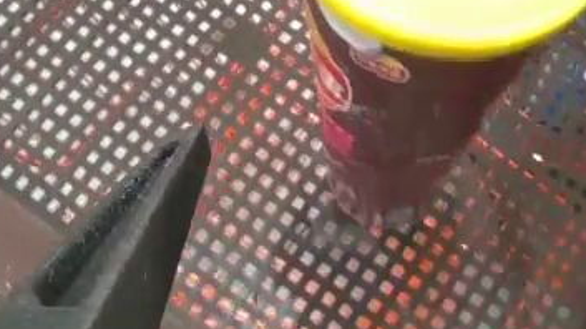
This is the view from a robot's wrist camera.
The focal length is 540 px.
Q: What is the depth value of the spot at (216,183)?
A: 0.310 metres
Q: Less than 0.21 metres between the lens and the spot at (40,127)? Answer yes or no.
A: No
